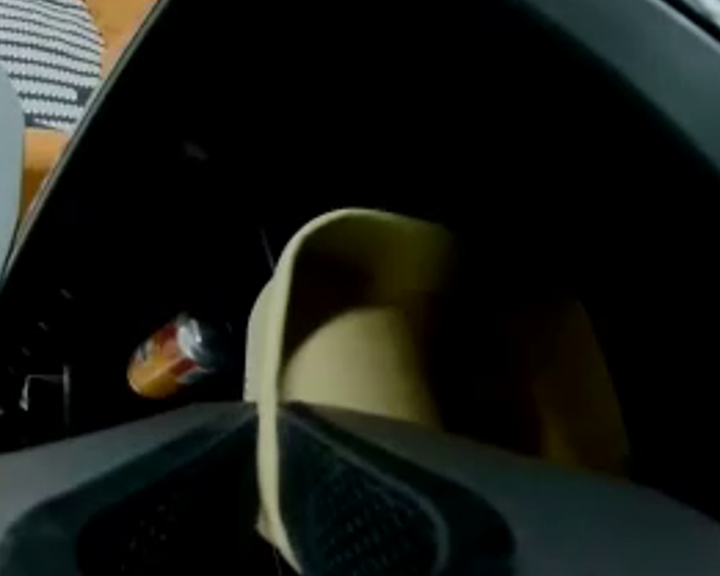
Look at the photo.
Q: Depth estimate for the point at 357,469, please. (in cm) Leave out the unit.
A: 8.7
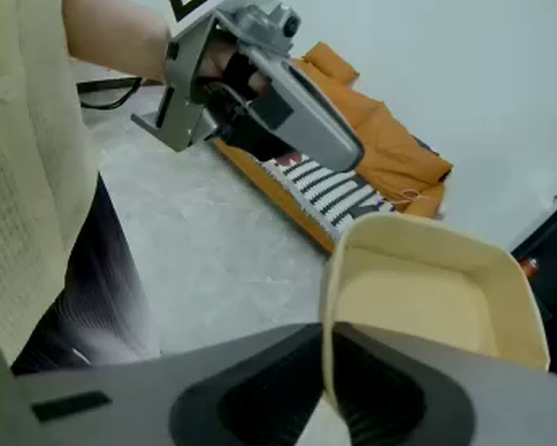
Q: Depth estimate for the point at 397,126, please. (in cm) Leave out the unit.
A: 107.5
